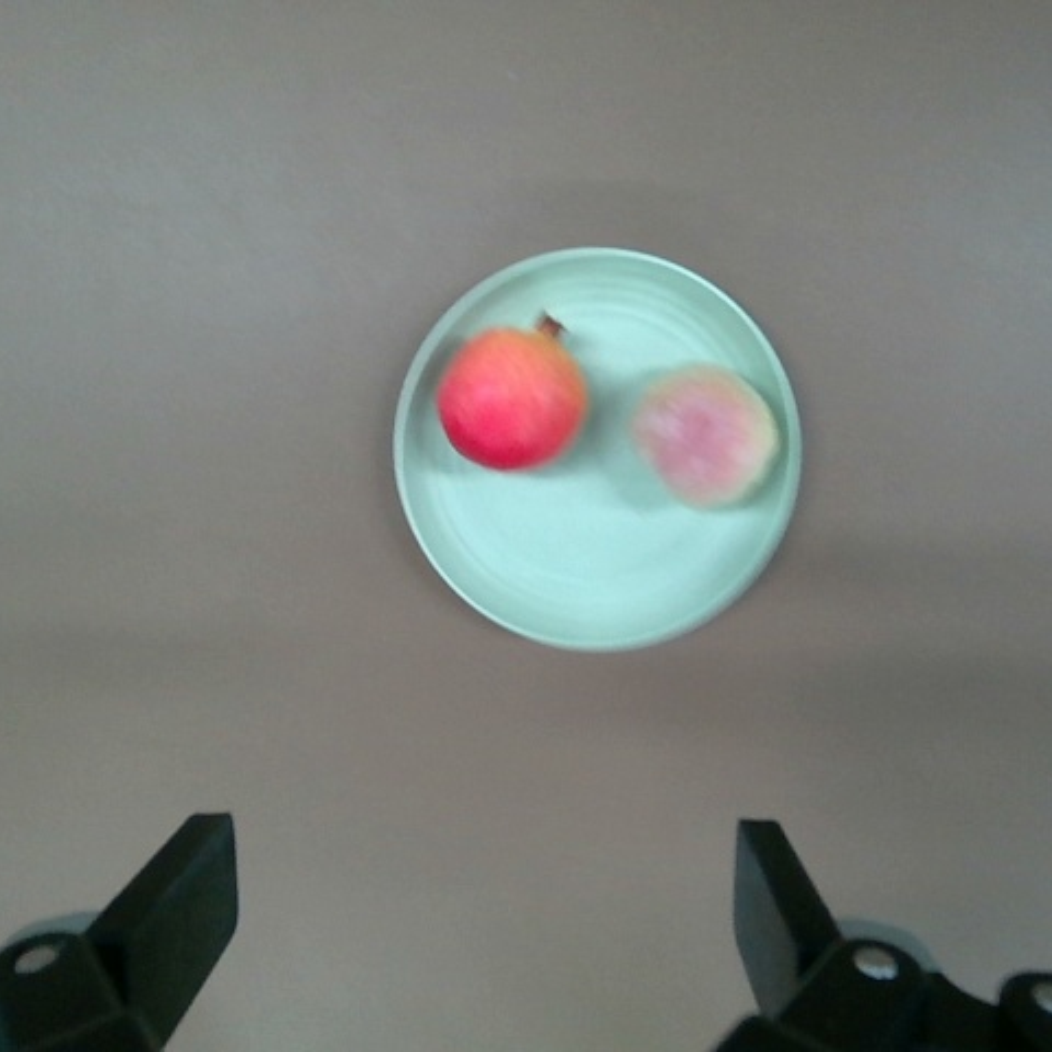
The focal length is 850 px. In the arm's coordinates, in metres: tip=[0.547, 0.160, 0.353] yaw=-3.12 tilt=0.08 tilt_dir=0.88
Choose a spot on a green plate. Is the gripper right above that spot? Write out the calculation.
Green plate: at (575, 553)
Going straight down, the gripper lands at: (555, 527)
Offset right in the image: about 0.012 m
Offset up in the image: about -0.016 m
Image right, in the arm's axes = (cos(yaw), sin(yaw)) = (cos(-3.12), sin(-3.12)) = (-1.000, -0.022)
Image up, in the arm's axes = (-sin(yaw), cos(yaw)) = (0.022, -1.000)
Move = offset right * image right + offset up * image up = 0.012 * (-1.000, -0.022) + (-0.016) * (0.022, -1.000) = (-0.012, 0.016) m
Goal = tip + move = (0.547, 0.160) + (-0.012, 0.016) = (0.535, 0.176) m
Distance to move = sqrt((-0.012)^2 + 0.016^2) = 0.02000 m
Lined up (within 0.02 m)? 0.02000 >= 0.02, so no
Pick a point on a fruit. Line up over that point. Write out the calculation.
Fruit: at (511, 395)
Going straight down, the gripper lands at: (555, 527)
Offset right in the image: about -0.018 m
Offset up in the image: about 0.078 m
Image right, in the arm's axes = (cos(yaw), sin(yaw)) = (cos(-3.12), sin(-3.12)) = (-1.000, -0.022)
Image up, in the arm's axes = (-sin(yaw), cos(yaw)) = (0.022, -1.000)
Move = offset right * image right + offset up * image up = -0.018 * (-1.000, -0.022) + 0.078 * (0.022, -1.000) = (0.020, -0.078) m
Goal = tip + move = (0.547, 0.160) + (0.020, -0.078) = (0.567, 0.082) m
Distance to move = sqrt(0.020^2 + (-0.078)^2) = 0.081 m
Lined up already (within 0.02 m)? 0.081 >= 0.02, so no
